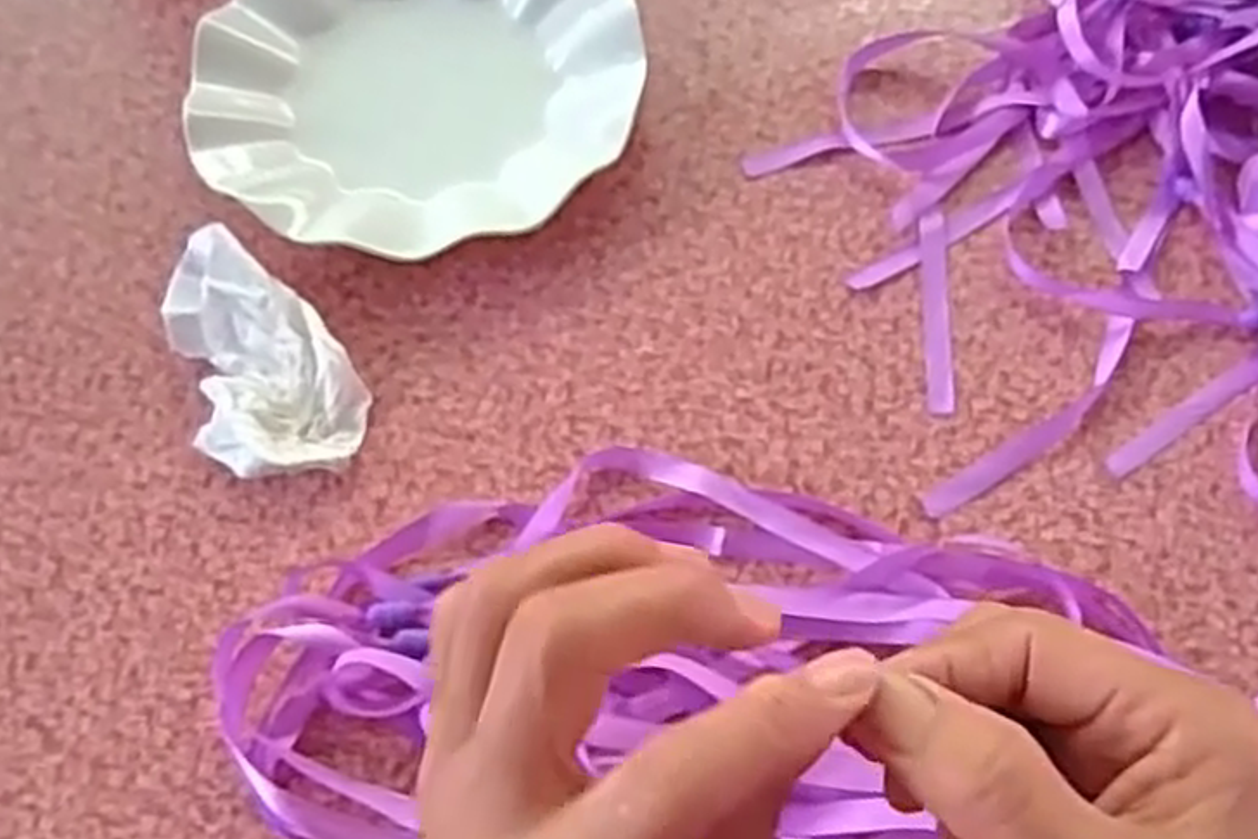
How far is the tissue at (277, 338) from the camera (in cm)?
46.0
